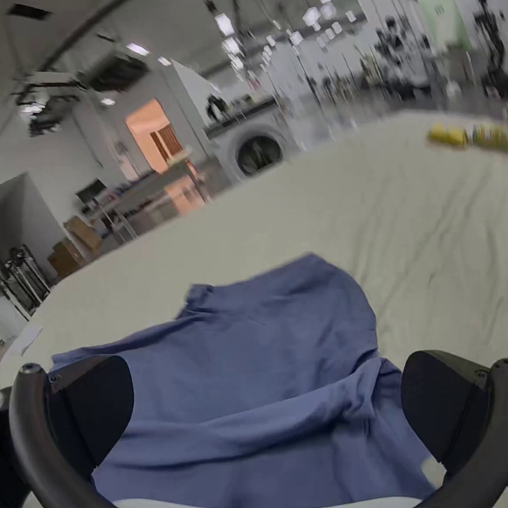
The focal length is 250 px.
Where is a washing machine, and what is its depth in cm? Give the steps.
Position in the image: (252, 145)
Edges: (219, 161), (288, 127)
Span in the image = √((288 − 219)² + (161 − 127)²) = 77 px
Real span ≈ 58.4 cm
Distance from the camera = focal length × real span / span in the image = 250 × 58.4 / 77 = 189.6 cm
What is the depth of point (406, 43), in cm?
306.6
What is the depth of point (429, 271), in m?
0.263
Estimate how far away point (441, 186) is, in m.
0.381
